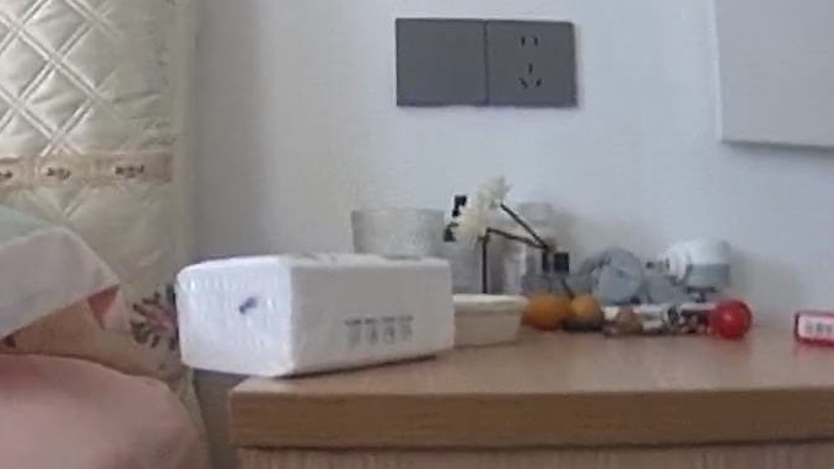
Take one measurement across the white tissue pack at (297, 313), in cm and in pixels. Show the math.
Actual span ≈ 15.7 cm
Endpoints: (178, 320), (453, 306)
Span in pixels = sqrt((453 - 178)^2 + (320 - 306)^2) = 275 px
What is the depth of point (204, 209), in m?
0.841
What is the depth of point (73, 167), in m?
0.697
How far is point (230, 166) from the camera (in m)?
0.839
